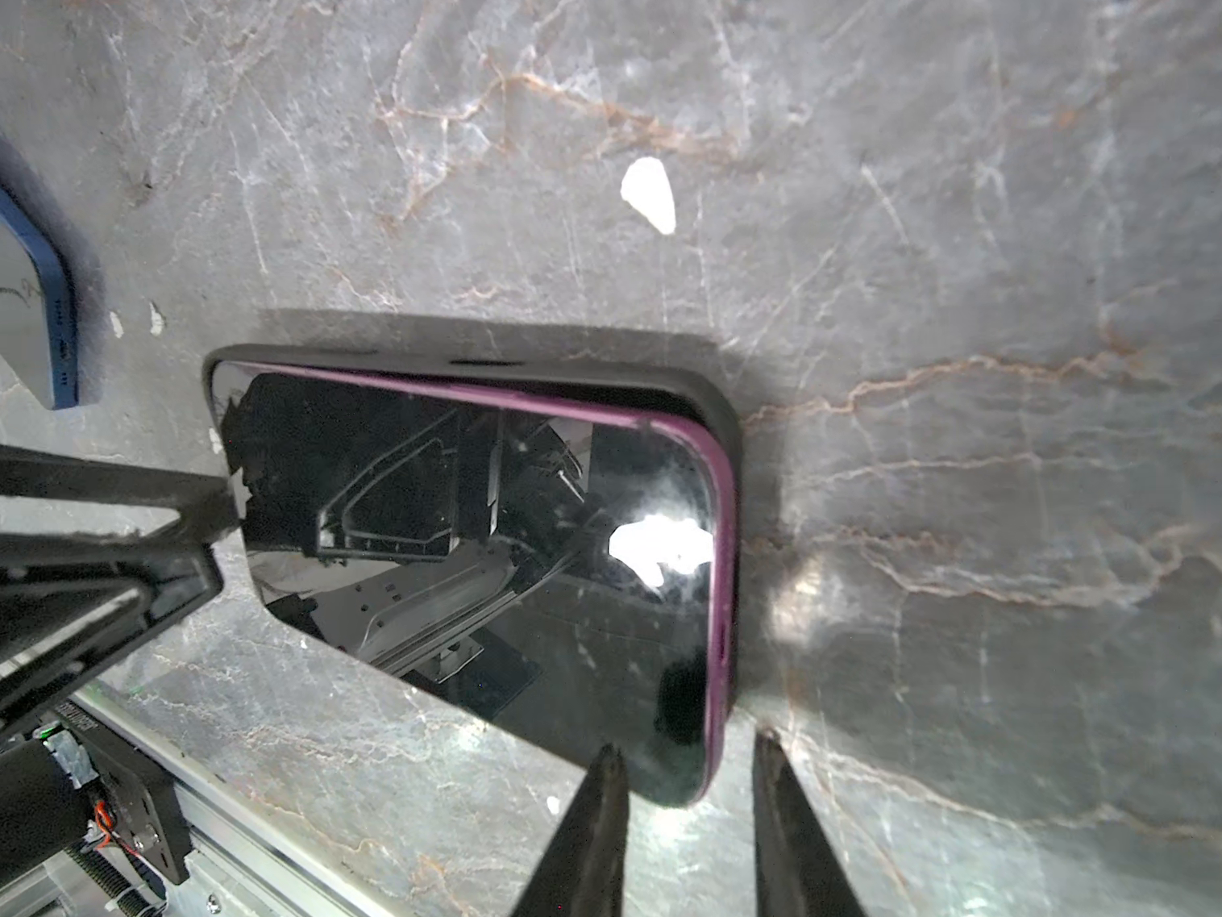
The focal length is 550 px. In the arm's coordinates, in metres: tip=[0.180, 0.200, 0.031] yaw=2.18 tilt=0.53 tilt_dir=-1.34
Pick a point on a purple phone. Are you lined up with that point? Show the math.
Purple phone: pixel (491, 535)
Where the gripper would land: (697, 750)
Error right in the picture ~ -0.045 m
Error up in the picture ~ 0.031 m
Picture right, in the arm's axes = (cos(yaw), sin(yaw)) = (cos(2.18), sin(2.18)) = (-0.572, 0.820)
Picture up, in the arm's axes = (-sin(yaw), cos(yaw)) = (-0.820, -0.572)
Move = error right * picture right + error up * picture up = -0.045 * (-0.572, 0.820) + 0.031 * (-0.820, -0.572) = (0.000, -0.055) m
New position = tip + move = (0.180, 0.200) + (0.000, -0.055) = (0.180, 0.145) m
Distance to move = sqrt(0.000**2 + (-0.055)**2) = 0.055 m
Lined up (within 0.02 m)? 0.055 >= 0.02, so no
